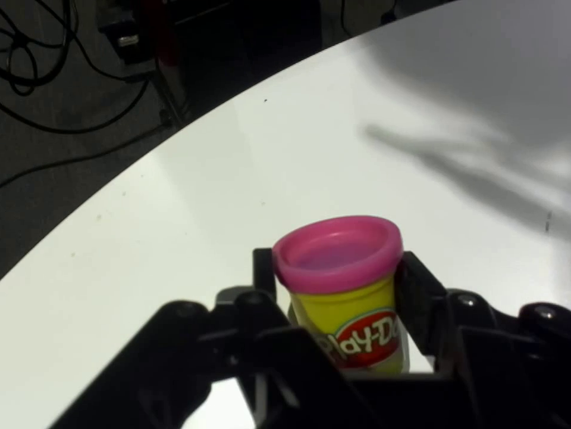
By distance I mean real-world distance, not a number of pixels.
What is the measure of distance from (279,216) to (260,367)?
0.14 meters

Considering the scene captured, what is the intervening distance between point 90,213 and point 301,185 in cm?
12.3

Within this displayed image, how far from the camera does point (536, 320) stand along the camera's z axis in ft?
0.39

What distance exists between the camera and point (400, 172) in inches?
9.14

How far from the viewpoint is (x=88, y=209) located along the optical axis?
0.25 meters

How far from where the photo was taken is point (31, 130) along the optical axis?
123.1 cm

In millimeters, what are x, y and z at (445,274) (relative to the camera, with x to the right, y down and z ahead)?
(74, 28, 208)

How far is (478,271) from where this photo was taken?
207 millimetres

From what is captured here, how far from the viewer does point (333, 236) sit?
6.66 inches

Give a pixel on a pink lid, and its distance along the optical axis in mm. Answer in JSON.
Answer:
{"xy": [343, 253], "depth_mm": 163}

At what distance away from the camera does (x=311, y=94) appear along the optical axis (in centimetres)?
26.0

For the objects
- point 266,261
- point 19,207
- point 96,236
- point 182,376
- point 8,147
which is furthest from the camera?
point 8,147

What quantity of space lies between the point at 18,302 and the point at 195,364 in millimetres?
170

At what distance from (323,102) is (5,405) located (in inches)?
9.14

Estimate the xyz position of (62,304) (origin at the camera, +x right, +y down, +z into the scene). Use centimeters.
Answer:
(-11.9, 4.8, 22.5)

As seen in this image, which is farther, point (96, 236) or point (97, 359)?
point (96, 236)

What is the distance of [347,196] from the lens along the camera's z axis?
230 millimetres

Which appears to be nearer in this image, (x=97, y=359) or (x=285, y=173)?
(x=97, y=359)
